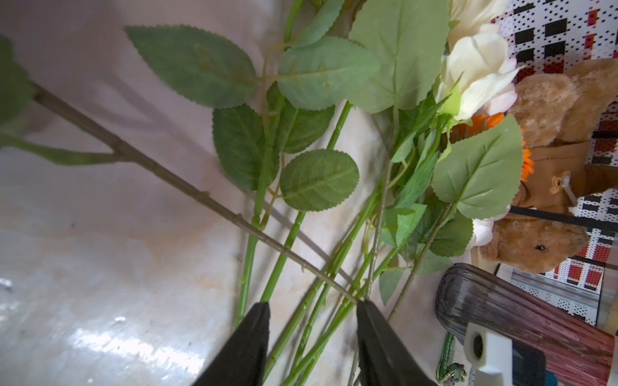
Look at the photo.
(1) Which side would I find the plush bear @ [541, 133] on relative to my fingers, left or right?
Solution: right
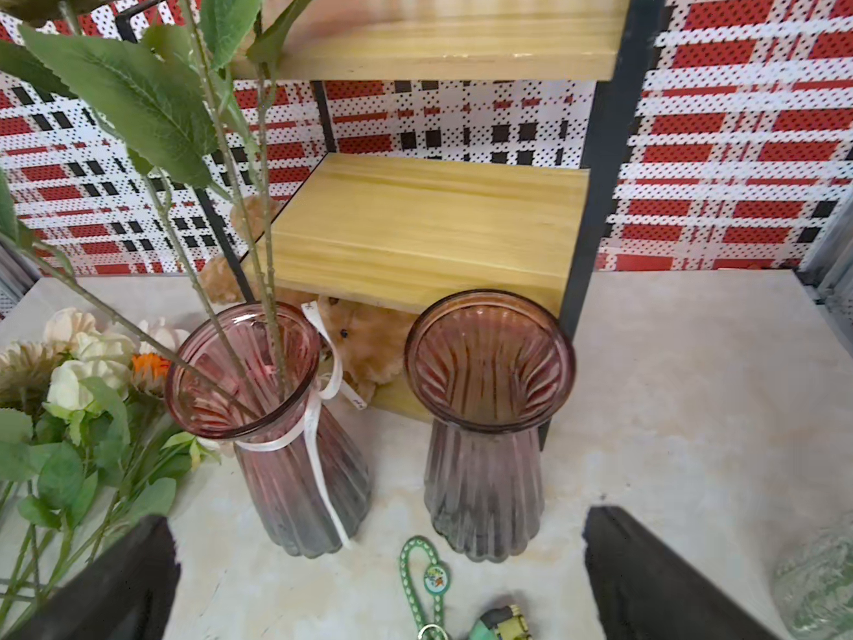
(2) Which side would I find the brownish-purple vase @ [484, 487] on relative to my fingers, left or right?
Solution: right
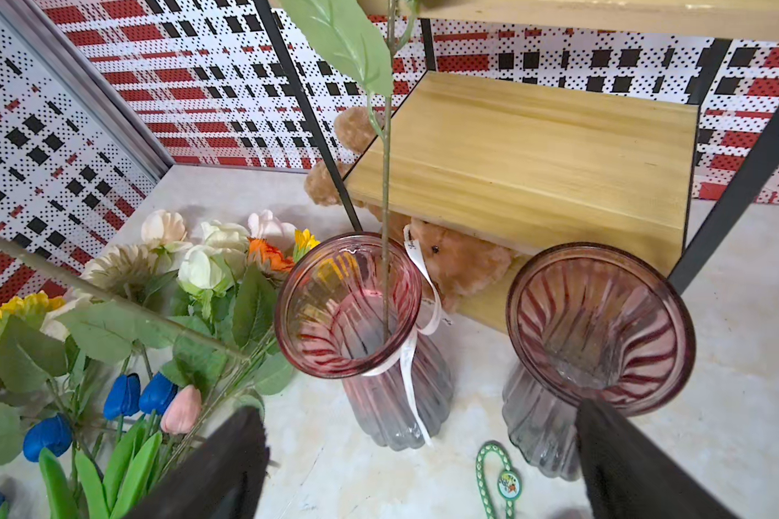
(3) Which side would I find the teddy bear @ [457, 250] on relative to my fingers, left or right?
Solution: right
